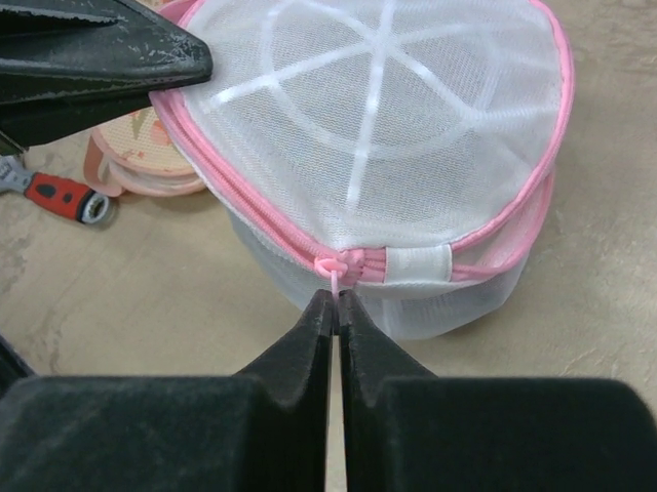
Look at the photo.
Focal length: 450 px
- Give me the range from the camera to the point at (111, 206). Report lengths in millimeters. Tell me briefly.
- From where the picture was taken, the point at (111, 206) is about 398 millimeters away.
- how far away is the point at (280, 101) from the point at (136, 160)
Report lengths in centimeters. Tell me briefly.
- A string stretched from the point at (136, 160) to the point at (280, 101) would measure 23.2 centimeters.
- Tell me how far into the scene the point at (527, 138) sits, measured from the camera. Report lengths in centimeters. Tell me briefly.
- The estimated depth of the point at (527, 138) from the camera is 16.5 centimeters.
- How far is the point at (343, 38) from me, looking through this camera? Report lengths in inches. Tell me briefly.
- From where the picture was taken, the point at (343, 38) is about 6.6 inches away.
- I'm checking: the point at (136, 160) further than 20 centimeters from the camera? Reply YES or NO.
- YES
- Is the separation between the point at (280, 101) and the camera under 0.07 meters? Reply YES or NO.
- NO
